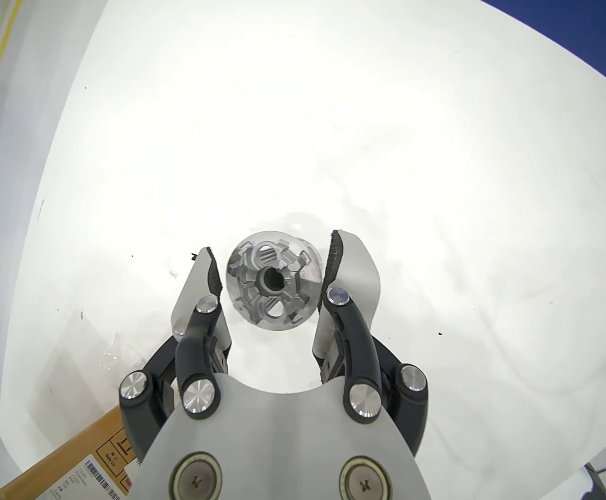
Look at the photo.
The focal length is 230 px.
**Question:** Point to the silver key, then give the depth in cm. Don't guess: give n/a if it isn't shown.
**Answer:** n/a

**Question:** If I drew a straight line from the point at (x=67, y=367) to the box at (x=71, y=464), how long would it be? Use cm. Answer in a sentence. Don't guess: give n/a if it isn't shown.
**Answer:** It comes to 13.6 cm.

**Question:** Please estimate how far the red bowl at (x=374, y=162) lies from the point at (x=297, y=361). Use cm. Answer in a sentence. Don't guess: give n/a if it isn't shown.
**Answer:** n/a

